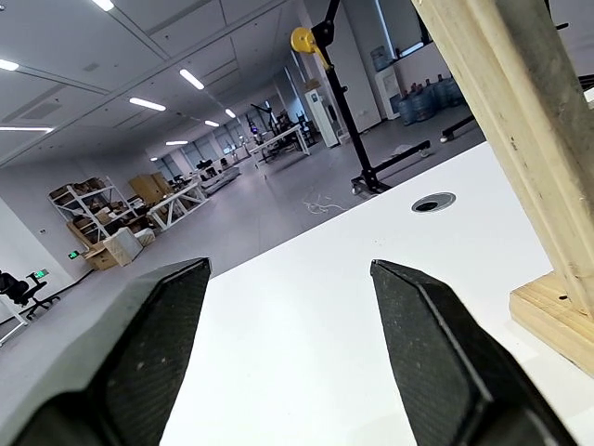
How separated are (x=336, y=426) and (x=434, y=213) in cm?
30.2

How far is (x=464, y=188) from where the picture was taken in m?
0.410

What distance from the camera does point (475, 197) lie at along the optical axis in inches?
14.86

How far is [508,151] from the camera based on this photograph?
0.131m

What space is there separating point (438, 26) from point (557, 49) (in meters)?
0.045

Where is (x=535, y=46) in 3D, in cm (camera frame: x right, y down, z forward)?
(8.4, -7.0, 9.8)

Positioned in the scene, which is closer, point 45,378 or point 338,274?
point 45,378

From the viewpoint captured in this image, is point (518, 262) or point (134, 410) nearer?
point (134, 410)

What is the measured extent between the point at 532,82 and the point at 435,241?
0.254 meters

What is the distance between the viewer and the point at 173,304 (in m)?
0.072

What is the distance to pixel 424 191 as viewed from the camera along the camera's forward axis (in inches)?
18.09

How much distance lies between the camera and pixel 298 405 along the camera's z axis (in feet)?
0.762

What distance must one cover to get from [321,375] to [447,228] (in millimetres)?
235

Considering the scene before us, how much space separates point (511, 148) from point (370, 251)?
0.854 ft

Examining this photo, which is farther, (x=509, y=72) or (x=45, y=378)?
(x=509, y=72)

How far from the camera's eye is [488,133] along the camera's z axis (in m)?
0.134

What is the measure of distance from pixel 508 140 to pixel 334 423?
0.672 ft

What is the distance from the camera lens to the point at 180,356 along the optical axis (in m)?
0.075

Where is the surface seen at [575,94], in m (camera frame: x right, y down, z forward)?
(0.104, -0.056, 0.103)

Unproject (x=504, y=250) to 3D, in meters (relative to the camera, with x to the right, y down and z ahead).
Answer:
(0.200, 0.006, 0.272)

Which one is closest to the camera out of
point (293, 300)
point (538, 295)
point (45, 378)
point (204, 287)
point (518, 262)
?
point (45, 378)

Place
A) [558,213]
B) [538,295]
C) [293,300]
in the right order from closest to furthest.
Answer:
1. [558,213]
2. [538,295]
3. [293,300]

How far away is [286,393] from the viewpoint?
0.814ft
